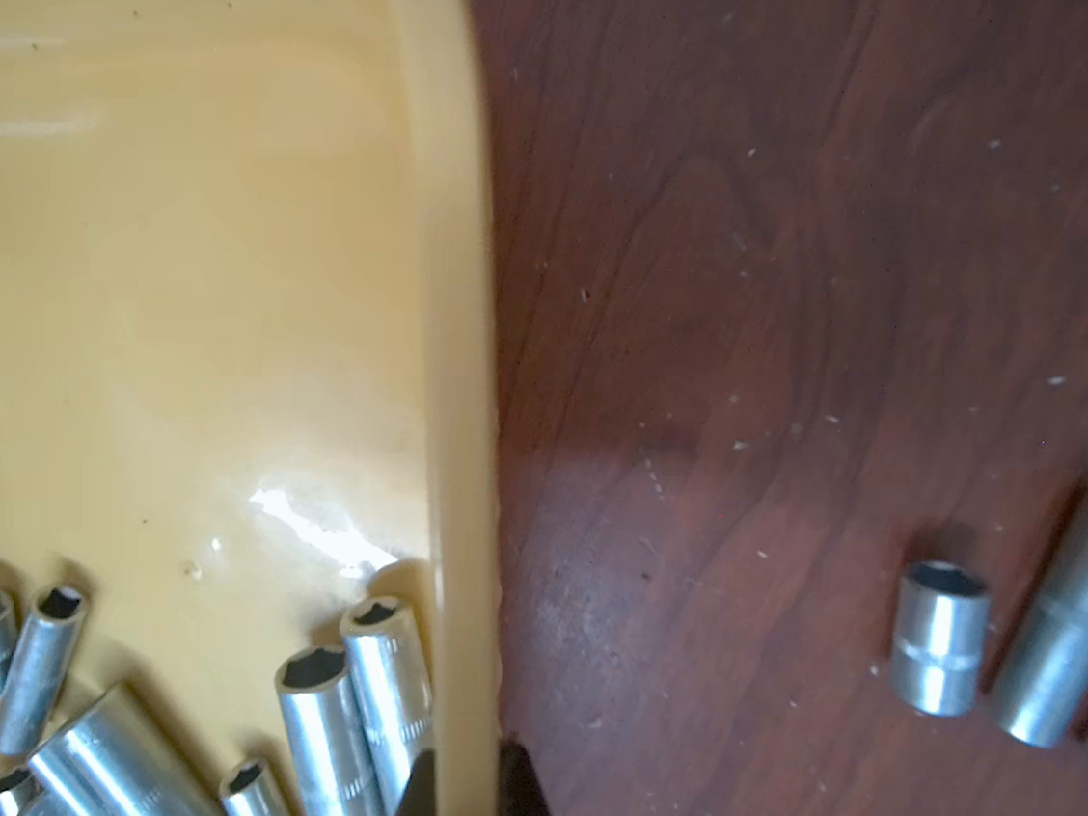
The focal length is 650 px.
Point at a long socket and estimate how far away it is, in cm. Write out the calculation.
Position in the image: (344, 809)
Edge pixels: (299, 781), (372, 763)
Size in the image = √((372 − 299)² + (781 − 763)²) = 75 px
True size ≈ 1.6 cm
Distance = focal length × true size / size in the image = 650 × 1.6 / 75 = 13.9 cm
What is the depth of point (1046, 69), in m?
0.113
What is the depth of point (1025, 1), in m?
0.112
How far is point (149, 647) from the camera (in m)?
0.165
